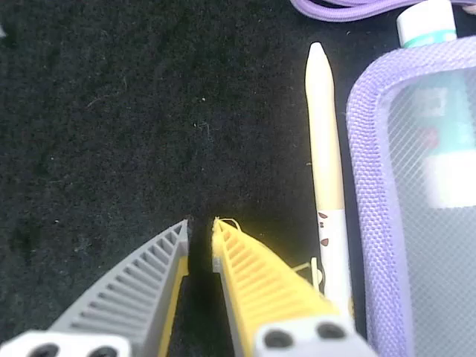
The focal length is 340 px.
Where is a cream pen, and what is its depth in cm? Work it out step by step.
Pixel: (325, 149)
Opposite edges: (313, 179), (342, 177)
Size in pixels = sqrt((342 - 313)^2 + (179 - 177)^2) = 29 px
True size: about 1.2 cm
Depth = focal length * true size / size in pixels = 340 * 1.2 / 29 = 14.1 cm
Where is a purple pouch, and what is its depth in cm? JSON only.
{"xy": [364, 187], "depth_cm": 14.3}
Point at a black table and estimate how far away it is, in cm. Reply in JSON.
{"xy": [112, 111], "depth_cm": 15.2}
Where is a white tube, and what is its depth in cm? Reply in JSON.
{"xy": [425, 25], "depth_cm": 14.7}
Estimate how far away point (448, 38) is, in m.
0.146
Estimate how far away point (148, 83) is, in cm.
15.4
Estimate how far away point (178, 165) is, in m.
0.151
